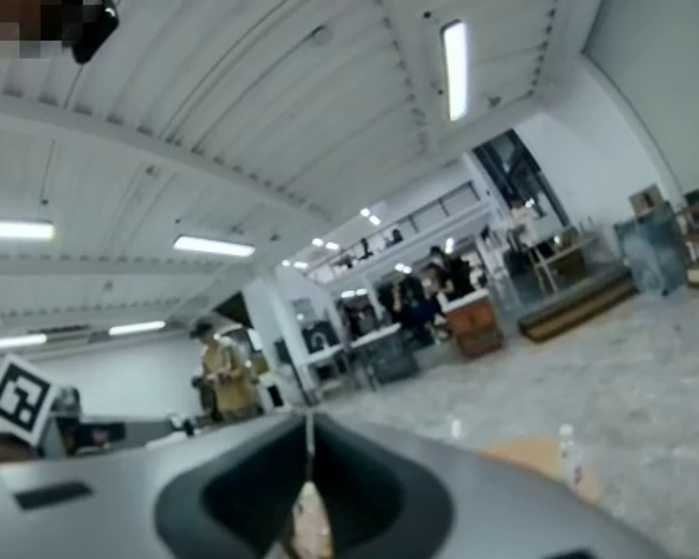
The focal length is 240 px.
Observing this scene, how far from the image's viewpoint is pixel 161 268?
9.412ft

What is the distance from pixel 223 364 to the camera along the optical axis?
1894 millimetres

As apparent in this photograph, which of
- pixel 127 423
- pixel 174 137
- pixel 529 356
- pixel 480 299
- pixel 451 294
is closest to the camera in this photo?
pixel 127 423

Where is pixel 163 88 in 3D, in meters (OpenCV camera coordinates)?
(-1.138, -1.285, 1.083)

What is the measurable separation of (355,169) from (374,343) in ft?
8.105

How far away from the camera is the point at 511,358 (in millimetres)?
2504

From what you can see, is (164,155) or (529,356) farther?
(529,356)

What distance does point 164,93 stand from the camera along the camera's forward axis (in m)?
1.120

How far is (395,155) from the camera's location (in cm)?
328.0

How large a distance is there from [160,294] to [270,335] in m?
2.373

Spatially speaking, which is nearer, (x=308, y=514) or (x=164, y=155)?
(x=308, y=514)

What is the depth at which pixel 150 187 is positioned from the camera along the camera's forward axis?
68.27 inches

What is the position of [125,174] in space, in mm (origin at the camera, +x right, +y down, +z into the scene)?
(-1816, -931, 1453)

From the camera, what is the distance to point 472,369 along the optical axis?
2719 millimetres

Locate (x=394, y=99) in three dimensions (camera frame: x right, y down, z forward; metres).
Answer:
(0.507, -1.833, 2.238)

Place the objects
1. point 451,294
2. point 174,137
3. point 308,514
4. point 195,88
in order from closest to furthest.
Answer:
point 308,514 → point 195,88 → point 174,137 → point 451,294

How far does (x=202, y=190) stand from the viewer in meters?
2.167

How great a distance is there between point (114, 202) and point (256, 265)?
2.911 metres

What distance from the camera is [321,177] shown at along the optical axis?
3037 mm

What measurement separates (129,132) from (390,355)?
156.91 inches

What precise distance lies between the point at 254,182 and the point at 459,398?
3025mm

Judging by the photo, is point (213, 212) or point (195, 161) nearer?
point (195, 161)

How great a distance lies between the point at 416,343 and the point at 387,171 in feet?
9.059
